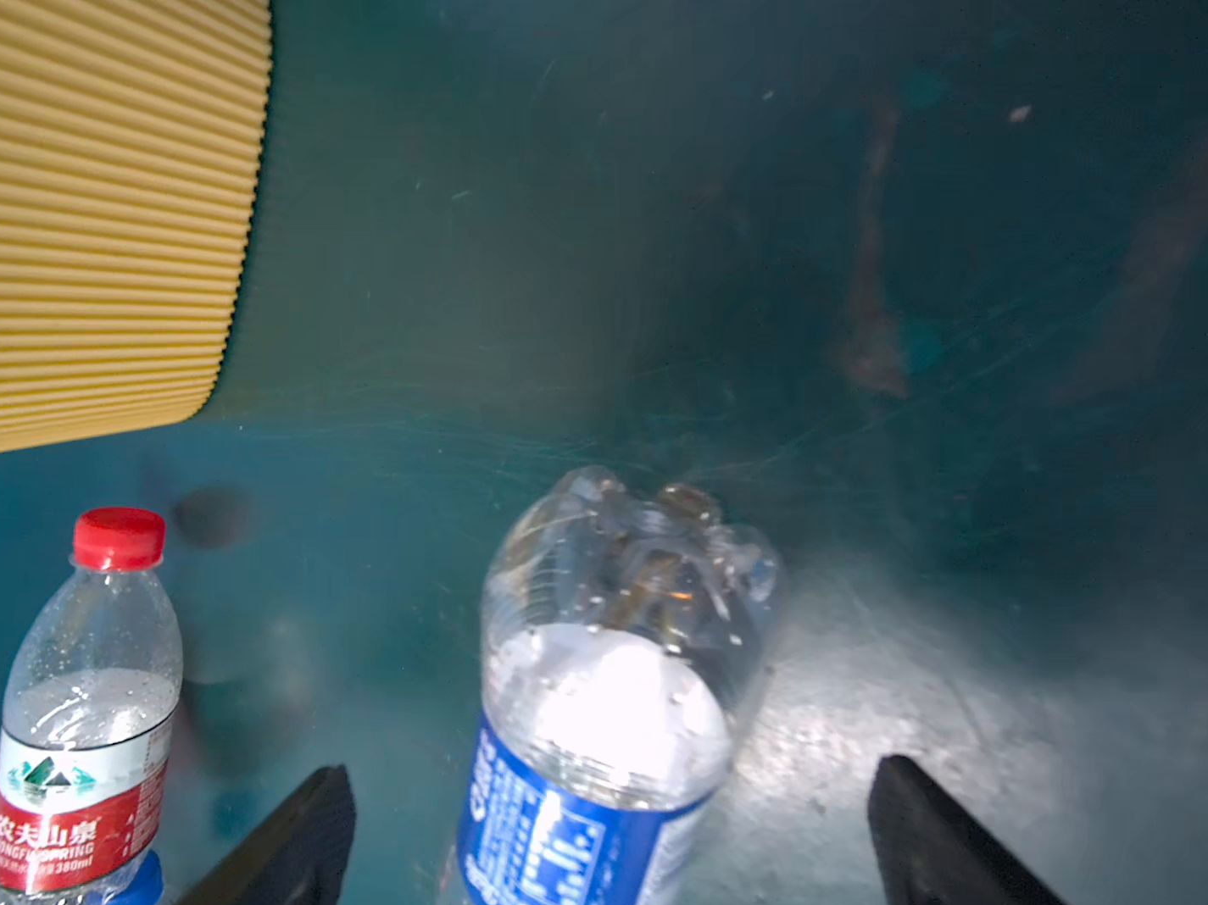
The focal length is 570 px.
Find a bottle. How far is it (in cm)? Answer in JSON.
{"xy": [629, 598], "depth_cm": 10.7}
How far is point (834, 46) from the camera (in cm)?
11.7
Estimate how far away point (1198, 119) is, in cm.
9.4
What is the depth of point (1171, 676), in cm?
10.7
